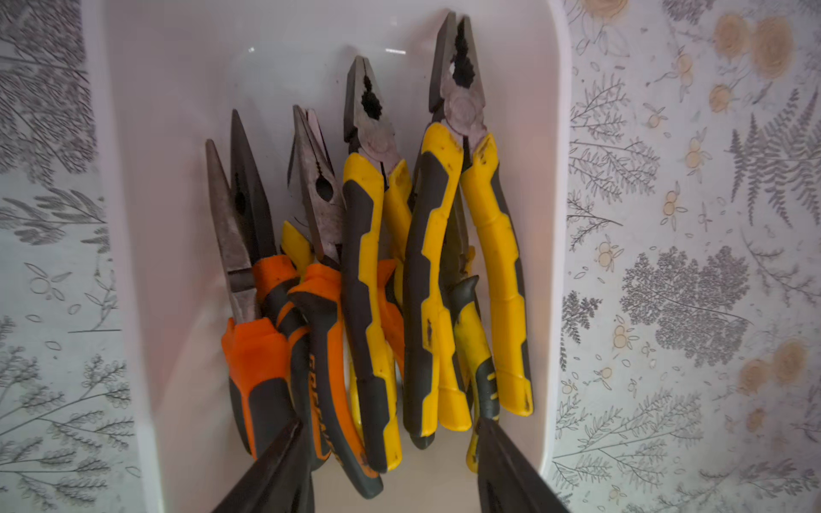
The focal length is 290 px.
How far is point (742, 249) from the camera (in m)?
0.223
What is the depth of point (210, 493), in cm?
12.0
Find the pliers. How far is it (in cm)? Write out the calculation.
Pixel: (317, 293)
Edge pixels: (296, 105), (347, 475)
Size in pixels = √((347 - 296)² + (475 - 105)²) = 373 px
Physical size ≈ 15.7 cm
Depth = focal length · physical size / size in pixels = 290 · 15.7 / 373 = 12.2 cm
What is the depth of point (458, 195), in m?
0.138
